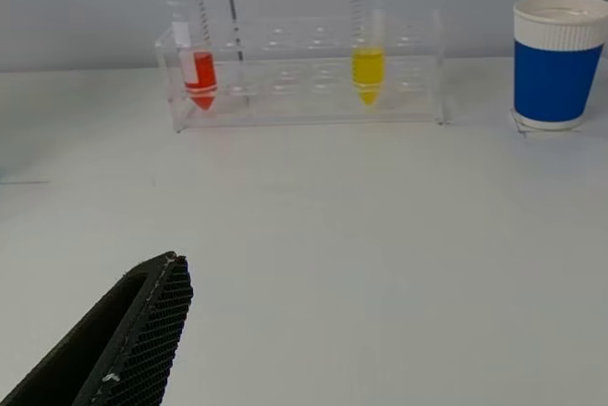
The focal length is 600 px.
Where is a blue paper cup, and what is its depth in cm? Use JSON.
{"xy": [560, 22], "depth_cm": 44.0}
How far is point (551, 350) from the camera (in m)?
0.301
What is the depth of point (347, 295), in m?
0.340
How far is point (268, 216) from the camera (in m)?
0.410
